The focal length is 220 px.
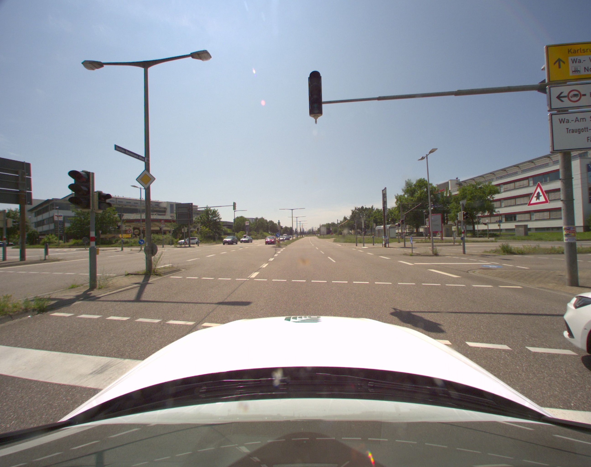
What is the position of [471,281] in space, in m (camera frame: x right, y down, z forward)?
(5.40, 1.53, 6.94)

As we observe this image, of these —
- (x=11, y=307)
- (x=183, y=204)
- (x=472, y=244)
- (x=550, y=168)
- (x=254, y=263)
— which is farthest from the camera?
(x=550, y=168)

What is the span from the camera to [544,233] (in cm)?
3282

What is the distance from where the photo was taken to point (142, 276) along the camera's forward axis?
8.61 m

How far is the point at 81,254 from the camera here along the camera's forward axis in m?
20.7

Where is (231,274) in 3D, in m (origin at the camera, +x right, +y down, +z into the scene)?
(-2.77, 1.69, 8.97)

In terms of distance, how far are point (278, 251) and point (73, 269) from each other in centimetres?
1392

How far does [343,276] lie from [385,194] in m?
19.6

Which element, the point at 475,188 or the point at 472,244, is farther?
the point at 475,188

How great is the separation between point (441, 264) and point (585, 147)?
611 cm

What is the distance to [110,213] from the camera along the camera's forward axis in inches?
1804

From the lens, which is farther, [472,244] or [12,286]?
[472,244]

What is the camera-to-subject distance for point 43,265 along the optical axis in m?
12.8

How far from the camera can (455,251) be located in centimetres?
1723

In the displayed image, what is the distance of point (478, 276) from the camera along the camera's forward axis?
786 centimetres

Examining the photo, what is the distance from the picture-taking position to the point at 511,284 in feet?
21.1

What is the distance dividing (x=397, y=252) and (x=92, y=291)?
60.7 ft

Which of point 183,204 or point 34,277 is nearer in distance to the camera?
point 34,277

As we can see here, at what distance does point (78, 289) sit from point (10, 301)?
2178 mm

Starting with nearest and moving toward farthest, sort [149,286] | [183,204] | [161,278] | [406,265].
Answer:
1. [149,286]
2. [161,278]
3. [406,265]
4. [183,204]

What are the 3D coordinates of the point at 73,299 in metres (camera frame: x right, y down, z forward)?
(-5.75, 1.68, 5.62)

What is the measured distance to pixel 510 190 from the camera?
1773 inches

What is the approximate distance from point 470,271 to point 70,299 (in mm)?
12990
